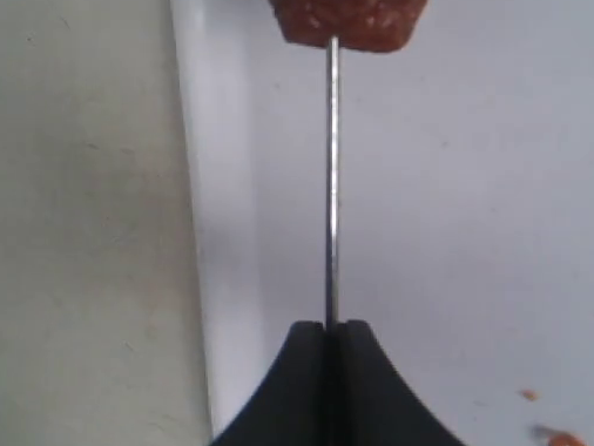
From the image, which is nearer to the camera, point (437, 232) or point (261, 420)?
point (261, 420)

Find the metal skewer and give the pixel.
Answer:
(332, 178)

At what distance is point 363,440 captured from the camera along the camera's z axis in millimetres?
76

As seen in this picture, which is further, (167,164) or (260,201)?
(167,164)

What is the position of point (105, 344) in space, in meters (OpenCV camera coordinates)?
(-0.079, 0.050, 0.246)

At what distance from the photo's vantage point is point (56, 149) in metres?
0.228

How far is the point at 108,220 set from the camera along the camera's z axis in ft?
0.721

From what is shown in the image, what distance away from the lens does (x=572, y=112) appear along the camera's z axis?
11.5 centimetres

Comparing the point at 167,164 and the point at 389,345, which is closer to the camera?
the point at 389,345

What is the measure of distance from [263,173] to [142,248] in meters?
0.069

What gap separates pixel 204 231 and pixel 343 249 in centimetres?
5.3

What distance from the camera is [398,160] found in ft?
0.461

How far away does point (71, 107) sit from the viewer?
215 millimetres

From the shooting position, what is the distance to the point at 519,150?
12.4 cm

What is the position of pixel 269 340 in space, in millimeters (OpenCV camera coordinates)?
(-9, 37, 183)

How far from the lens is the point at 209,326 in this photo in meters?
0.202

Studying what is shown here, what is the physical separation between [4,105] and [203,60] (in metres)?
0.117

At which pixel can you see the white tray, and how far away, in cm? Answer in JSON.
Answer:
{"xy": [514, 178], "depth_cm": 12.6}

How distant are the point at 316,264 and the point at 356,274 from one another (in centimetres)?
1.3
